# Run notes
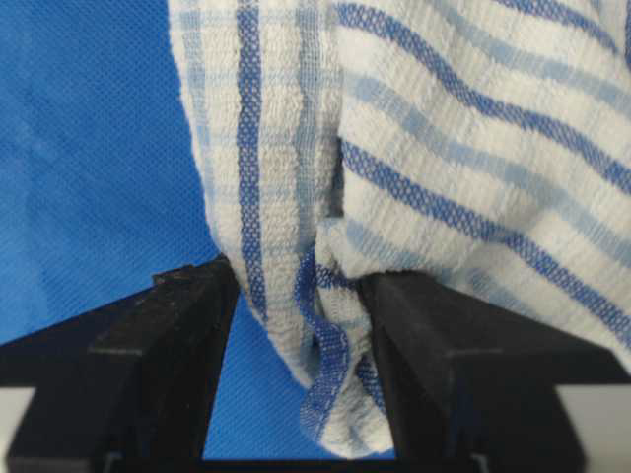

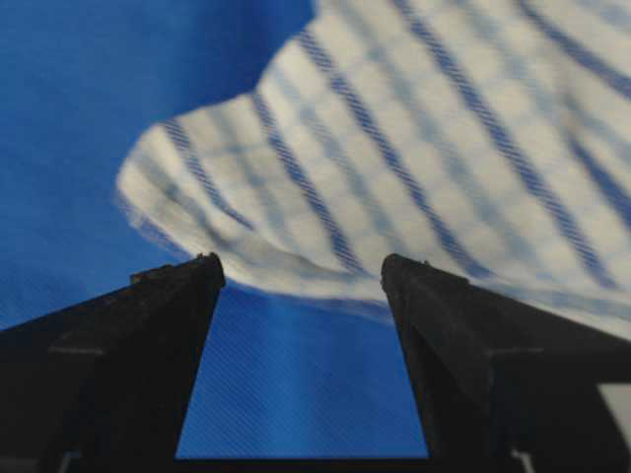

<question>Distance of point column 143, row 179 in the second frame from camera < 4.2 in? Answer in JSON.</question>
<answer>{"answer": false}</answer>
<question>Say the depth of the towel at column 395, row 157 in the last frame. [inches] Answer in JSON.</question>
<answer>{"answer_in": 7.8}</answer>
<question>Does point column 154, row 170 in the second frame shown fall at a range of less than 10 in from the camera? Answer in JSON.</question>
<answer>{"answer": true}</answer>
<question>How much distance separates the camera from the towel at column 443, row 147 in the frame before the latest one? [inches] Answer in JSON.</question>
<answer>{"answer_in": 5.8}</answer>
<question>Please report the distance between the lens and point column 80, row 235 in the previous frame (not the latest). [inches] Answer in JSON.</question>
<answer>{"answer_in": 6.9}</answer>
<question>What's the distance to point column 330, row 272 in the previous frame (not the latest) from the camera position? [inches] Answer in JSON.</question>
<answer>{"answer_in": 6.1}</answer>
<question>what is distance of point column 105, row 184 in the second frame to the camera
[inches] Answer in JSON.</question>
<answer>{"answer_in": 7.9}</answer>
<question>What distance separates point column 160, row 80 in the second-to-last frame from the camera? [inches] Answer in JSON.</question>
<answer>{"answer_in": 6.7}</answer>
